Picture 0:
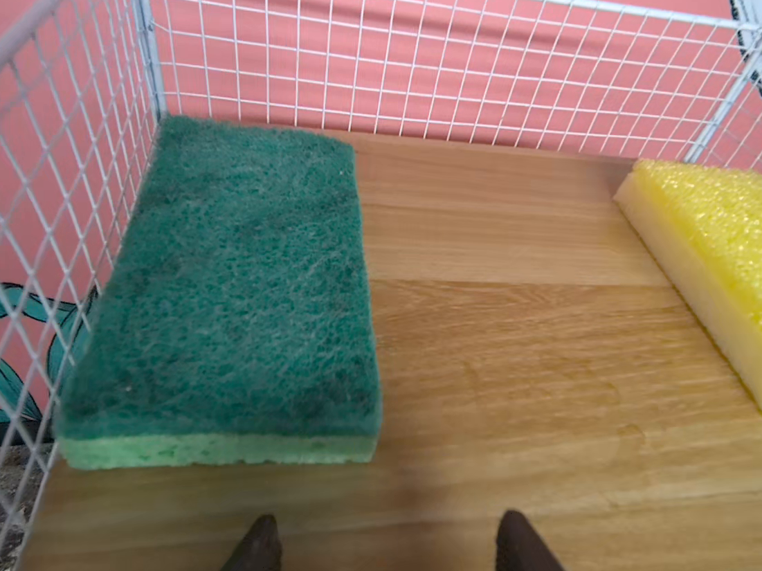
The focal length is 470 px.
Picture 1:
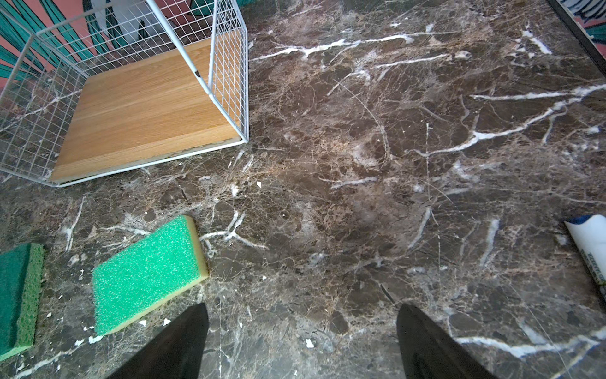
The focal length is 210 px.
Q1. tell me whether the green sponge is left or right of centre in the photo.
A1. left

